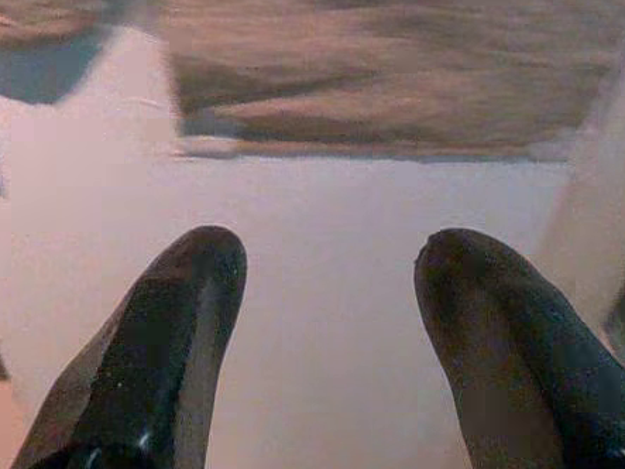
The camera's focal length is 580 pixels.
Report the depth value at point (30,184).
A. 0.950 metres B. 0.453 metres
B.
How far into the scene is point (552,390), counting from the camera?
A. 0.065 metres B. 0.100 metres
A.
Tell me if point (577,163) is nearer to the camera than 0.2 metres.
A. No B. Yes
A.
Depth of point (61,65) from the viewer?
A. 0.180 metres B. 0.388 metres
B.
